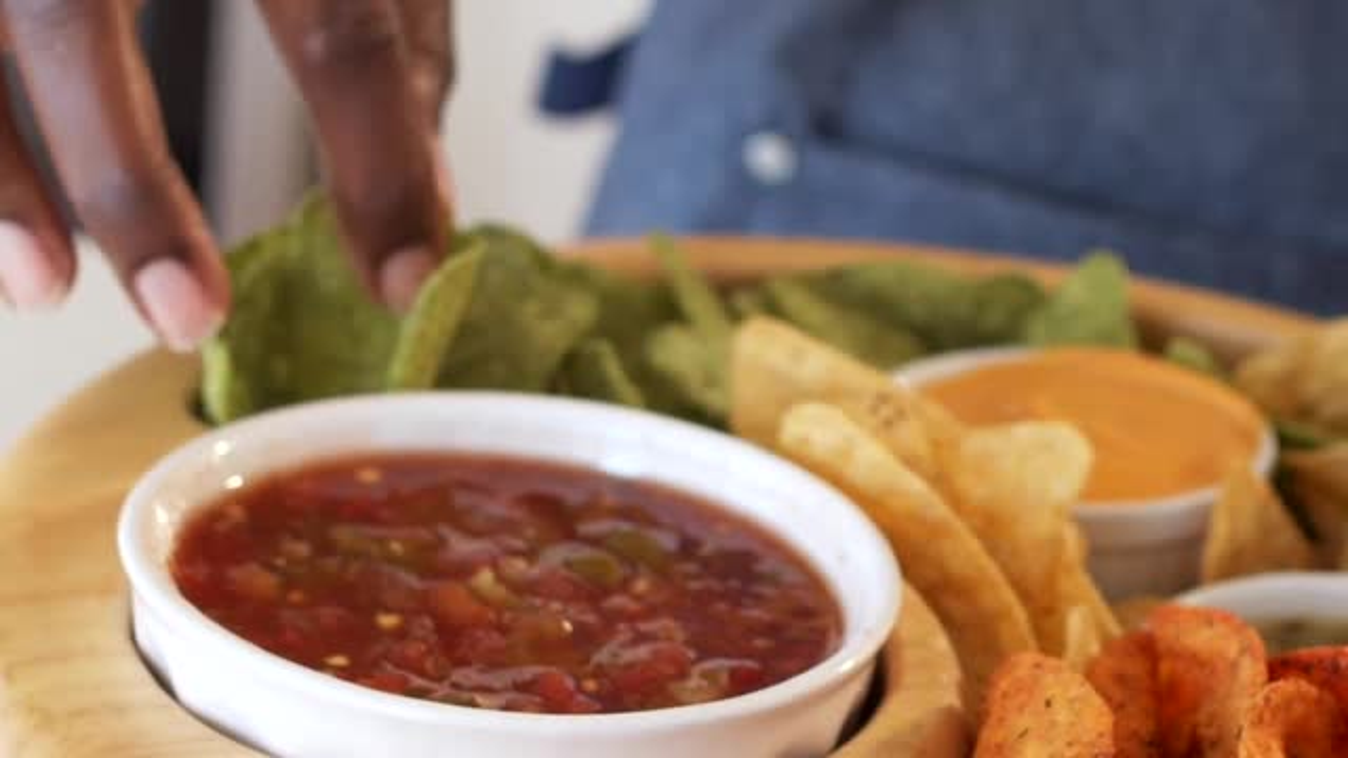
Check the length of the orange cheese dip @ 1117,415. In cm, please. 7.3 cm or so.
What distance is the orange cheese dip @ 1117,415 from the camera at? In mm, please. Roughly 738 mm from the viewpoint.
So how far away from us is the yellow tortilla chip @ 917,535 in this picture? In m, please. Its depth is about 0.628 m.
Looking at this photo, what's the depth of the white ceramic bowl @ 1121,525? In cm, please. It's 69.9 cm away.
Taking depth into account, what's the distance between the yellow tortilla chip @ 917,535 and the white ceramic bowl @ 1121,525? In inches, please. Estimated: 3.4 in.
